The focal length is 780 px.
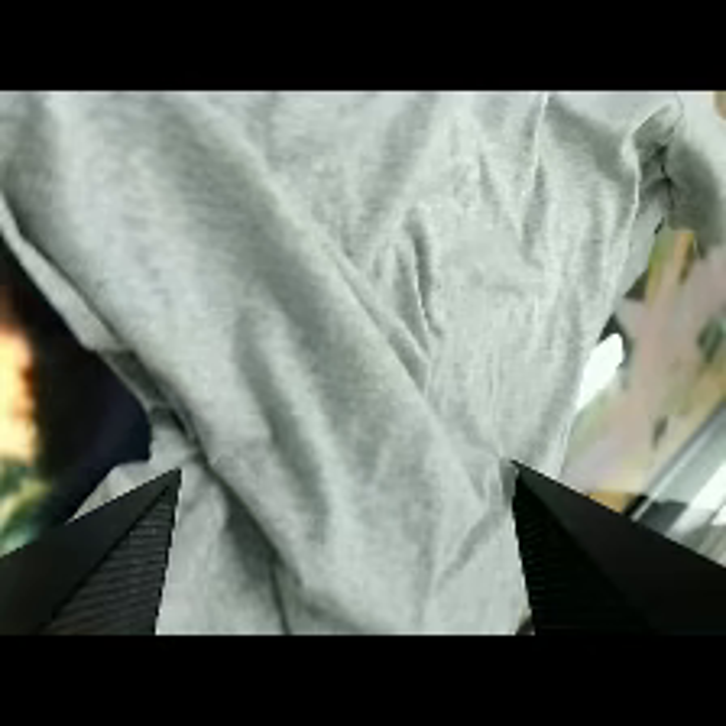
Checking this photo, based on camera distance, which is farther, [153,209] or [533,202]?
[533,202]

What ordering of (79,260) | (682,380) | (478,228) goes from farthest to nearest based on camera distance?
(682,380) → (478,228) → (79,260)

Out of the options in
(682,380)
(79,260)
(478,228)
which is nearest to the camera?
(79,260)

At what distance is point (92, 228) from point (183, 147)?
0.048 m

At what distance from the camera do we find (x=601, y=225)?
49.7 cm

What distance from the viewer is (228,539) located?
0.344 metres

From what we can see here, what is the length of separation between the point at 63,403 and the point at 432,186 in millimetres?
207

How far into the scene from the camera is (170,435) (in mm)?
325

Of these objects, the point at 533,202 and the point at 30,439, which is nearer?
the point at 30,439

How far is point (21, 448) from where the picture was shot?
0.941 feet

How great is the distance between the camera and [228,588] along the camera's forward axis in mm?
348

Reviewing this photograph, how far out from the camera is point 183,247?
1.007 feet

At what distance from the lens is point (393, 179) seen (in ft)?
1.210

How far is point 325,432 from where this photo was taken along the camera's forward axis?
0.354 metres

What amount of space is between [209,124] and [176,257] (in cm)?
5.2

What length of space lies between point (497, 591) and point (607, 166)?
275 millimetres

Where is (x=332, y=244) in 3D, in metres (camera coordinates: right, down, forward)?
(-0.003, -0.059, 0.354)

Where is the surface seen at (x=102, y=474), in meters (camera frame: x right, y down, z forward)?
(-0.094, 0.040, 0.309)

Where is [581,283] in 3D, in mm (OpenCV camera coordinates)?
(154, -58, 493)

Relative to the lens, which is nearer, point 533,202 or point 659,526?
point 533,202

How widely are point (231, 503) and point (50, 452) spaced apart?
84mm

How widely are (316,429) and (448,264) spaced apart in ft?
0.397

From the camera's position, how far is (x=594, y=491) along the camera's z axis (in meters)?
0.557
